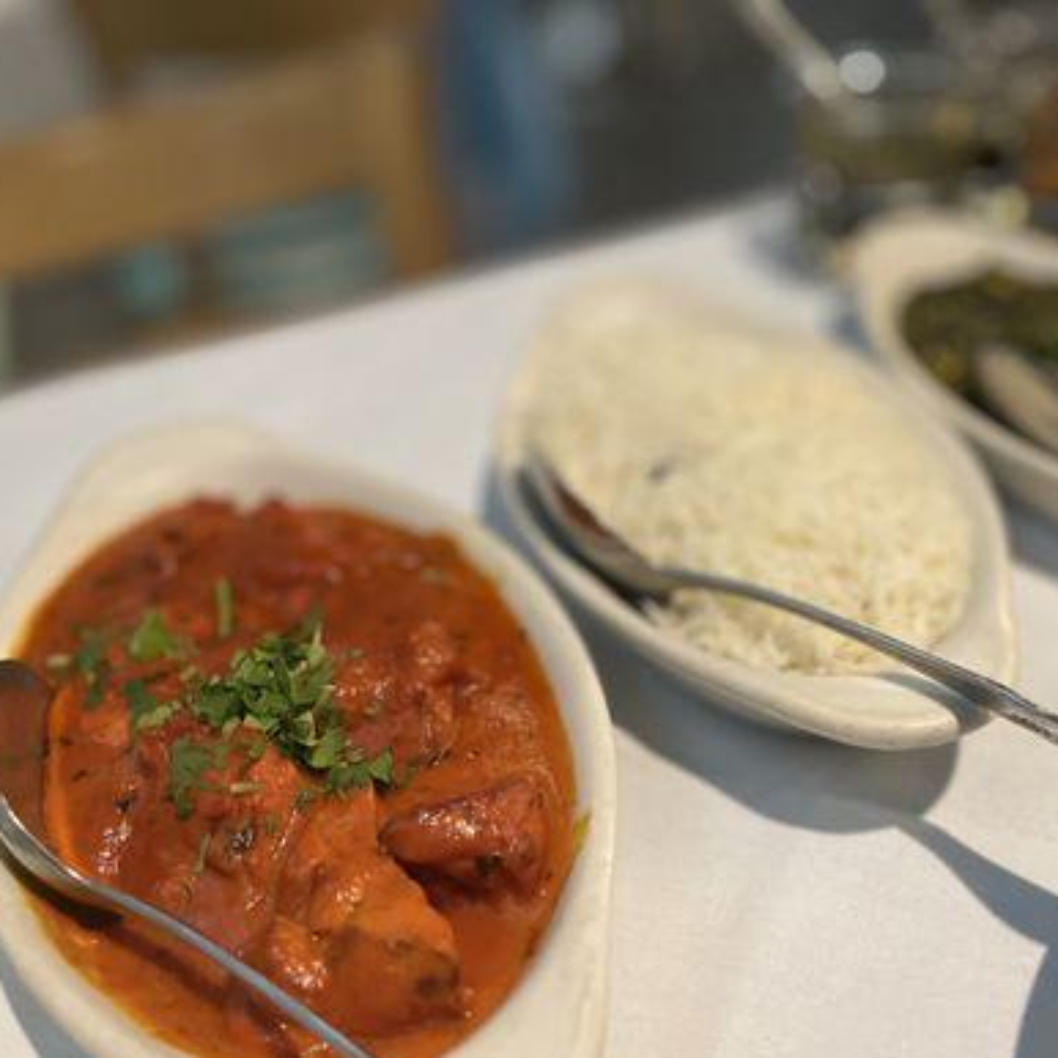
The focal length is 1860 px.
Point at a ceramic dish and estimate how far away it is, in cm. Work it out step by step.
Location: (777, 689)
Edges: (497, 481), (1007, 678)
Span in pixels = sqrt((1007 - 497)^2 + (678 - 481)^2) = 547 px
True span: about 13.9 cm
Depth = focal length * true span / span in pixels = 1860 * 13.9 / 547 = 47.3 cm
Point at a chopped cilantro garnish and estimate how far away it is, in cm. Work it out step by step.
Location: (291, 705)
Edges: (234, 659), (390, 782)
Span in pixels = sqrt((390 - 234)^2 + (782 - 659)^2) = 199 px
True span: about 4.9 cm
Depth = focal length * true span / span in pixels = 1860 * 4.9 / 199 = 45.8 cm
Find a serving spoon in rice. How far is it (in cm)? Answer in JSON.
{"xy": [936, 667], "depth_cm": 45.0}
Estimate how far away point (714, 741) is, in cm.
50.6
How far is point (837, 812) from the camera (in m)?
0.48
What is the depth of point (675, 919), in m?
0.45
